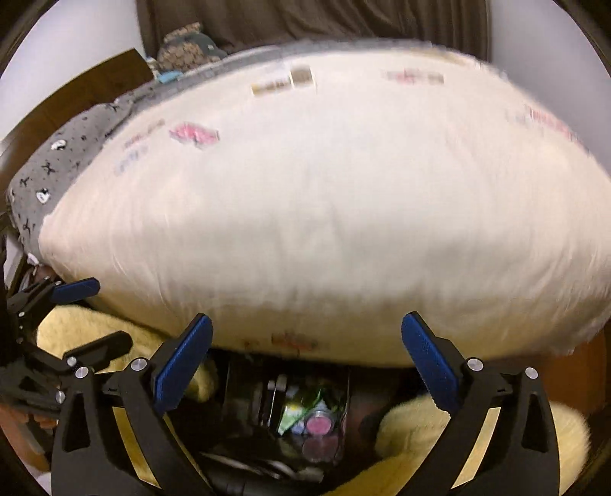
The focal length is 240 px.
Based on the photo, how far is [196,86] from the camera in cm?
57.4

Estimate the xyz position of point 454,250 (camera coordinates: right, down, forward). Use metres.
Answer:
(0.087, 0.000, 0.117)

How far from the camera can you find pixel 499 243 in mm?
107

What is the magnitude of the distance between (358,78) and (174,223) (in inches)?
13.19

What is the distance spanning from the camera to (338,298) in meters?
0.14

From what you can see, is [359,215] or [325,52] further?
[325,52]

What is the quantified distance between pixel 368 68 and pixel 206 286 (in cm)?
44.5

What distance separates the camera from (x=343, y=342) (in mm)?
190

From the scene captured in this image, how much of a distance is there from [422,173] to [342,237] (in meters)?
0.07

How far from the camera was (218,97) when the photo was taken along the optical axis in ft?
1.22

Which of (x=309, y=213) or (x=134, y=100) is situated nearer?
(x=309, y=213)

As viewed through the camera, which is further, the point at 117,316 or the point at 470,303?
the point at 117,316

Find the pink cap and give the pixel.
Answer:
(316, 424)

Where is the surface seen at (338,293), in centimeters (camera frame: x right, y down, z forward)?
(2.1, 2.6, 14.2)

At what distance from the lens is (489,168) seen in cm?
12.8

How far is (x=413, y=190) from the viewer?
0.434 feet

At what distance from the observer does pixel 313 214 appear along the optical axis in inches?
5.63

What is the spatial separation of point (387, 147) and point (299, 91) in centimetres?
20.7
